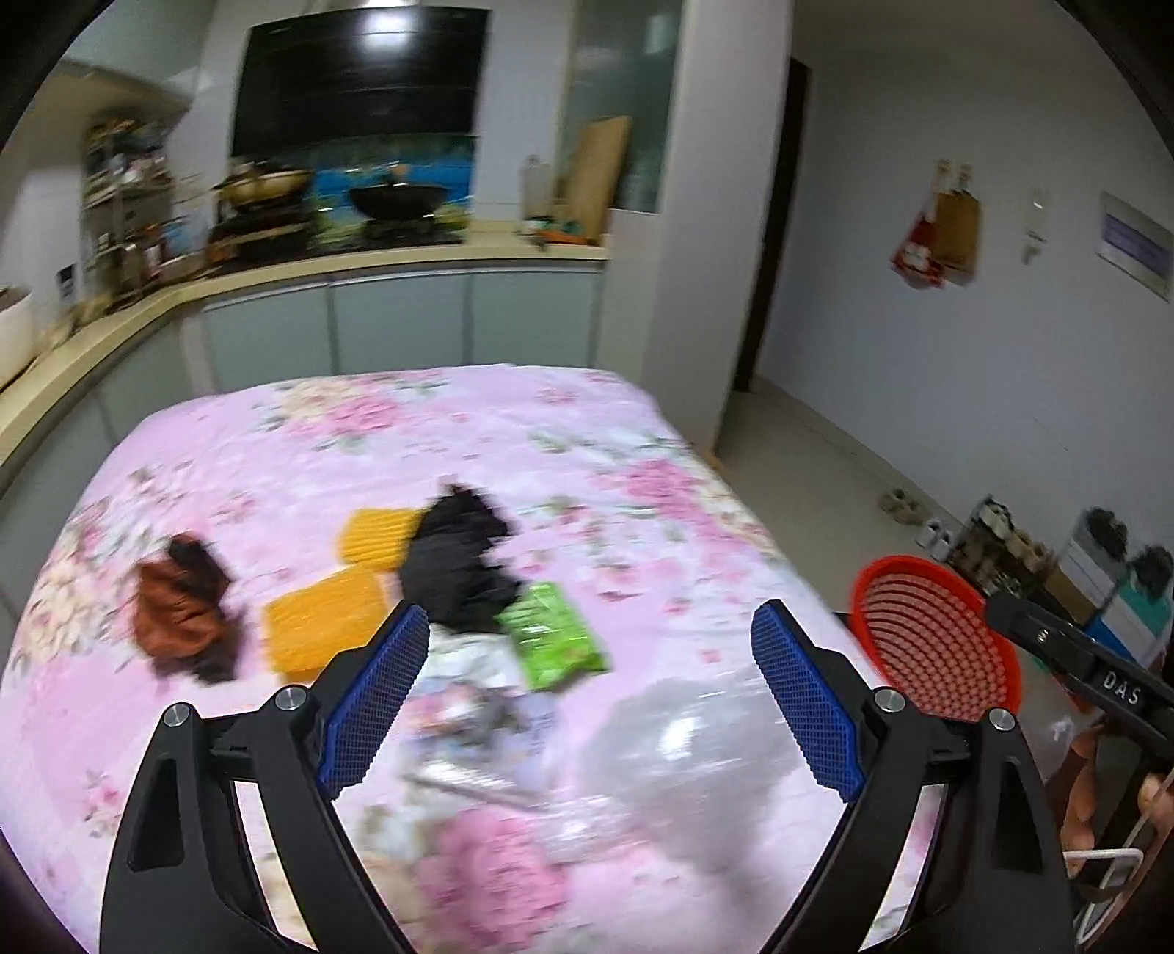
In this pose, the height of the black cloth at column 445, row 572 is 54 mm.
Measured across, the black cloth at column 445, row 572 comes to 63 mm.
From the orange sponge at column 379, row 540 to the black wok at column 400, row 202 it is 1156 mm.
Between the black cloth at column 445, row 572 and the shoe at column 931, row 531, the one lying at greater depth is the shoe.
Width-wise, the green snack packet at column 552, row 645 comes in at 37 mm.
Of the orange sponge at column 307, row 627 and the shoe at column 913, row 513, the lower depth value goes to the orange sponge.
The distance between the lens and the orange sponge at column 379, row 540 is 265 mm.
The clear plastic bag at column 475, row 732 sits 163 mm from the camera.
